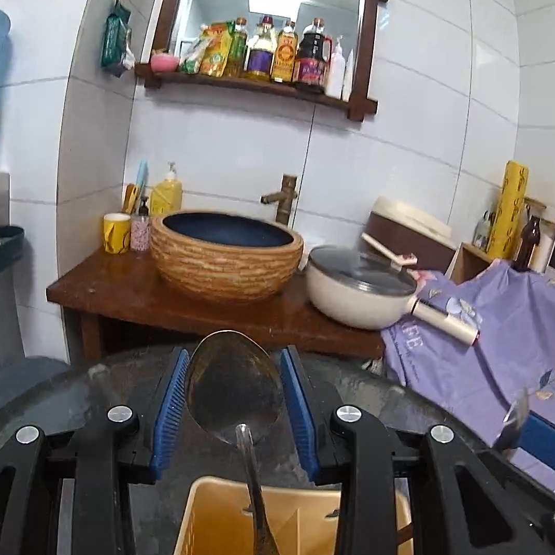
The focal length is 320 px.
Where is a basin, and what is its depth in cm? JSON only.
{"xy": [227, 255], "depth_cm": 63.3}
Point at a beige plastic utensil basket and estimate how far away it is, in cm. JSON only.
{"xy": [205, 525], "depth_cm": 16.7}
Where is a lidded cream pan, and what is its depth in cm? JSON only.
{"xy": [361, 286], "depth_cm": 63.2}
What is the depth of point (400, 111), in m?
0.879
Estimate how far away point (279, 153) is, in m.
0.965
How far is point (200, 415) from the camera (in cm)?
13.4
